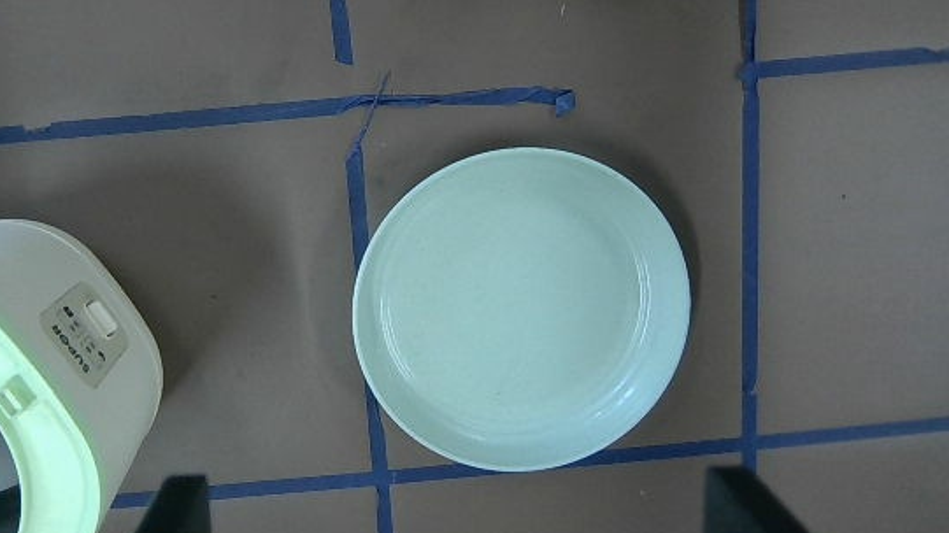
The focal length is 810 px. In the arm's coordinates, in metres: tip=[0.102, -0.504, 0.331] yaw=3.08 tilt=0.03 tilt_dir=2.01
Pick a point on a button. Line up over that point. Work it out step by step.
Button: pixel (97, 309)
Spot straight below the gripper: (404, 227)
Gap right in the image: about -0.161 m
Gap up in the image: about -0.030 m
Image right, in the arm's axes = (cos(yaw), sin(yaw)) = (cos(3.08), sin(3.08)) = (-0.998, 0.062)
Image up, in the arm's axes = (-sin(yaw), cos(yaw)) = (-0.062, -0.998)
Move = gap right * image right + gap up * image up = -0.161 * (-0.998, 0.062) + (-0.030) * (-0.062, -0.998) = (0.163, 0.020) m
Target = tip + move = (0.102, -0.504) + (0.163, 0.020) = (0.265, -0.484) m
Length of the move = sqrt(0.163^2 + 0.020^2) = 0.164 m
Lined up already (within 0.02 m)? 0.164 >= 0.02, so no
